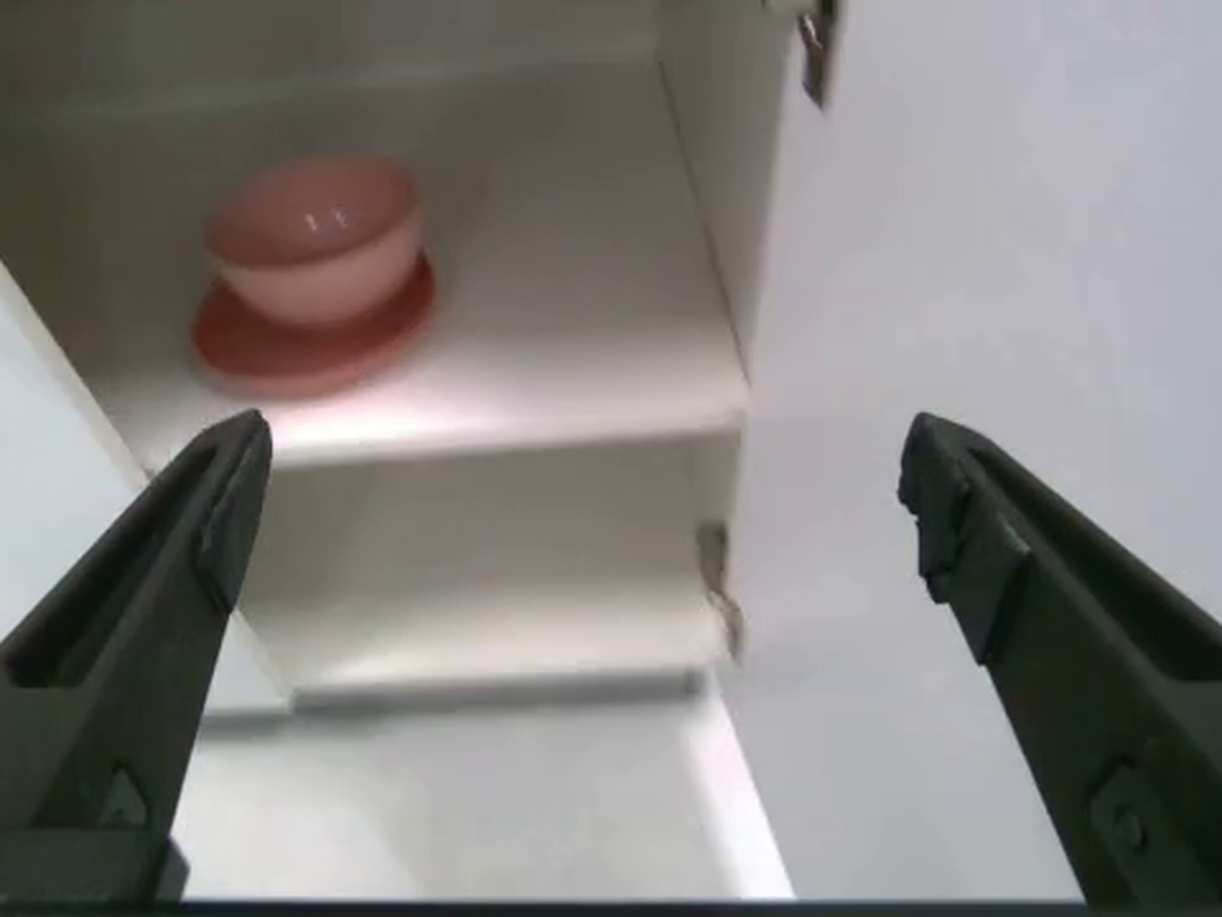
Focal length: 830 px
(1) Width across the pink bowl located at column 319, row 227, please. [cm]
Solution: 13.8 centimetres
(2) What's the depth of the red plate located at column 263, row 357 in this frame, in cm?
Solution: 49.9 centimetres
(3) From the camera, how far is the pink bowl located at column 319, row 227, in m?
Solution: 0.560 metres
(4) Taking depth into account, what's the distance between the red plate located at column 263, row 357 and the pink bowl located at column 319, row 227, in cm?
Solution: 11.4 centimetres
